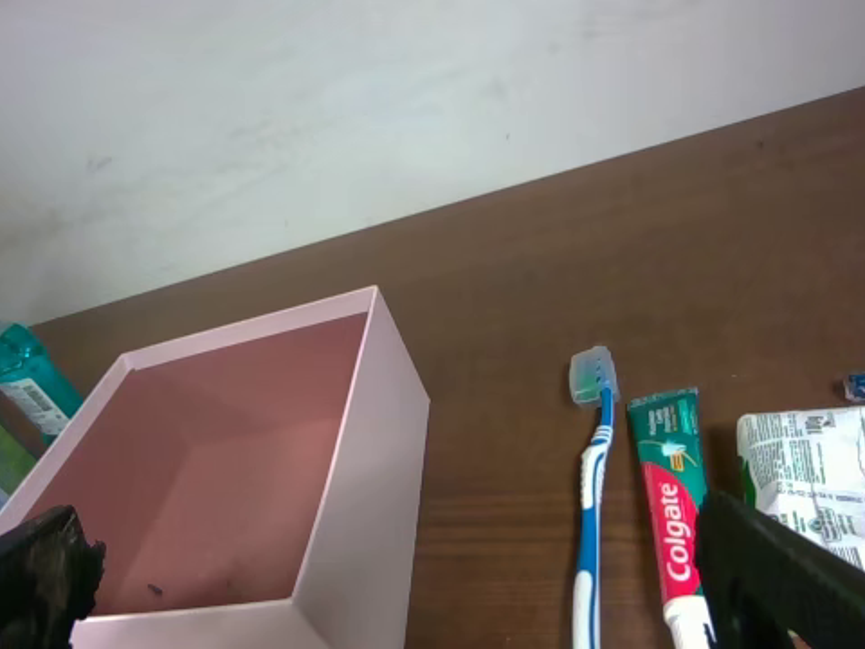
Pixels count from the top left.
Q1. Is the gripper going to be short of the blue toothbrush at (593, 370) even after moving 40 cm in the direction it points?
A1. nope

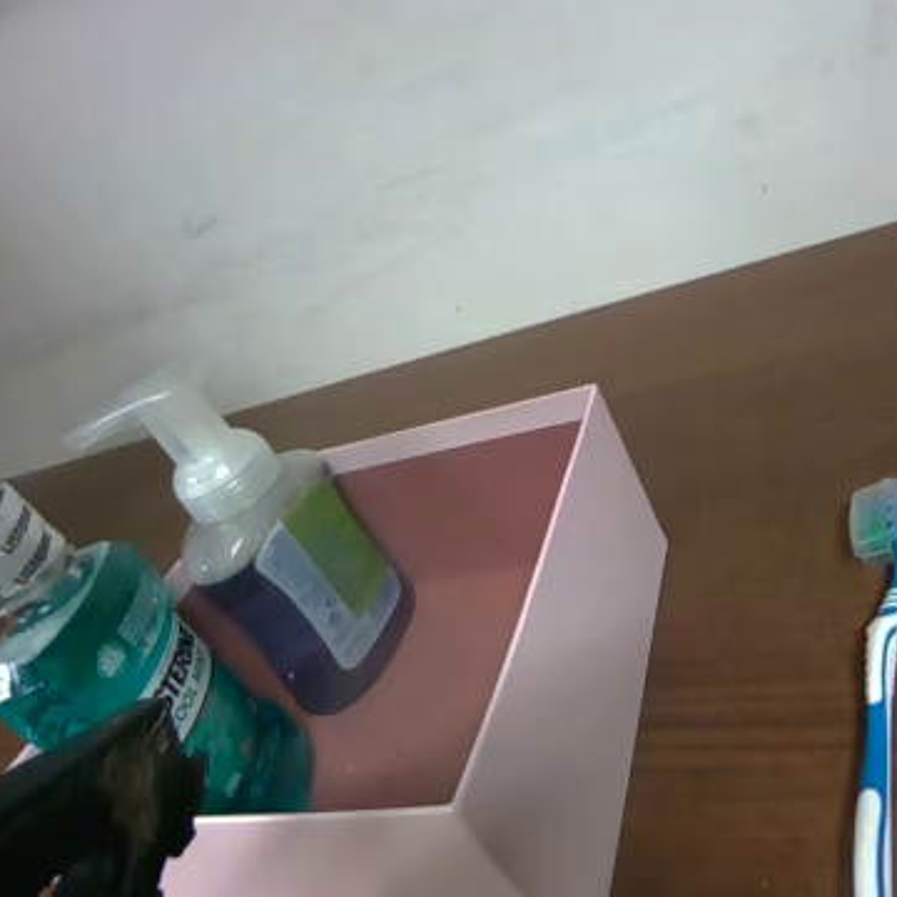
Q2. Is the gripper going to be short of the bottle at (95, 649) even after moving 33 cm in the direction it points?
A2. nope

